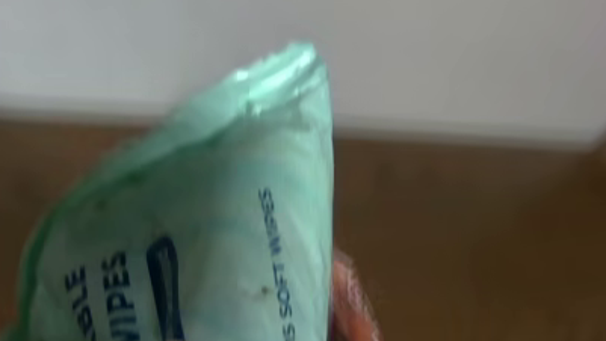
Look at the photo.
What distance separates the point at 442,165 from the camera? 76.4 centimeters
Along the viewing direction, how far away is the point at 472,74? 72.5 centimeters
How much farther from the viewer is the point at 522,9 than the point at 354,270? 9.8 centimeters
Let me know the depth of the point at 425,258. 61.7 centimeters
